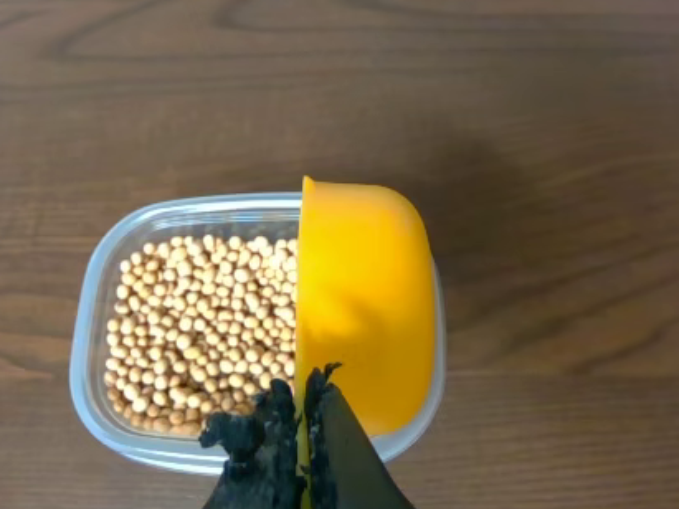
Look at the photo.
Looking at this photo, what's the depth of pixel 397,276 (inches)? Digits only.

4.4

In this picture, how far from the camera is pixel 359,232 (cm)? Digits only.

11.5

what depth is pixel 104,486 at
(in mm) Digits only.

276

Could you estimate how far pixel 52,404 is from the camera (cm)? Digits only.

29.3

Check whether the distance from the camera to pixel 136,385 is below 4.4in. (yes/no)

no

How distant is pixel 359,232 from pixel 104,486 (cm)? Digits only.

24.4

